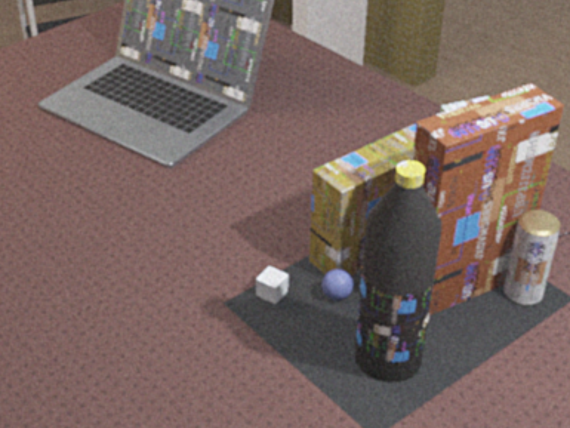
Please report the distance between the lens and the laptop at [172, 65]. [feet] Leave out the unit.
6.0
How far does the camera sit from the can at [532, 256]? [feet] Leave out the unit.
4.3
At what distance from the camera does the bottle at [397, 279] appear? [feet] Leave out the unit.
3.8
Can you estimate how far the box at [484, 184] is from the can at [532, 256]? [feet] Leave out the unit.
0.5
